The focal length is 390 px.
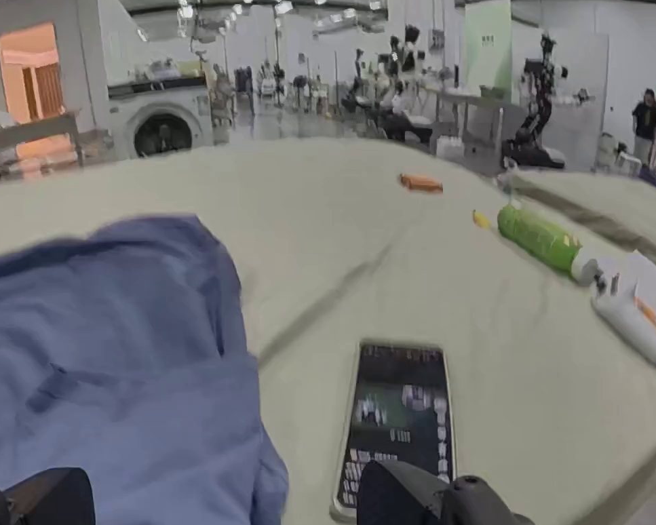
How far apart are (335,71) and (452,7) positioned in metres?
2.84

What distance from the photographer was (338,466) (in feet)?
0.69

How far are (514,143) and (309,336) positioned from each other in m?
4.34

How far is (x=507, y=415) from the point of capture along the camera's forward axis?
254 mm

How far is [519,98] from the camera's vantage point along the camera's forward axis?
14.222ft

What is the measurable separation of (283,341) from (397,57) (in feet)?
18.54

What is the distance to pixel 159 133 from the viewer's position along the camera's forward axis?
6.718 feet

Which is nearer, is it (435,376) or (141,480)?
(141,480)

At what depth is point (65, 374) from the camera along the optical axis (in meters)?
0.24

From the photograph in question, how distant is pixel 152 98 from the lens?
189.6 cm

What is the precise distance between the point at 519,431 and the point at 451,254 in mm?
279

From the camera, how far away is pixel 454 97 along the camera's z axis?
15.936ft

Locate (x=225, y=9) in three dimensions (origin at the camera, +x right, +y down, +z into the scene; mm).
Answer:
(-1742, -5164, 6601)

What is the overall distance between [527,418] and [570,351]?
0.11 m

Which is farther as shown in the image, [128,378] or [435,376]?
[435,376]

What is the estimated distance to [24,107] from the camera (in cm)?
505.3

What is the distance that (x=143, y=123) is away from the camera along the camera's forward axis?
1.97 m

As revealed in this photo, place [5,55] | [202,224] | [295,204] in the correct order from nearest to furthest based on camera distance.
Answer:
[202,224], [295,204], [5,55]

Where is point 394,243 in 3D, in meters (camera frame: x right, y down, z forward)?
(0.087, -0.025, 0.502)

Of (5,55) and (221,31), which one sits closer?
(5,55)

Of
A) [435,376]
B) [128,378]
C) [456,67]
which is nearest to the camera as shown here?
[128,378]

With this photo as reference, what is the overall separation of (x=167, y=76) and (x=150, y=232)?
6.251 ft

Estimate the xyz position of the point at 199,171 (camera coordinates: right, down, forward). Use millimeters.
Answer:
(-284, -210, 827)
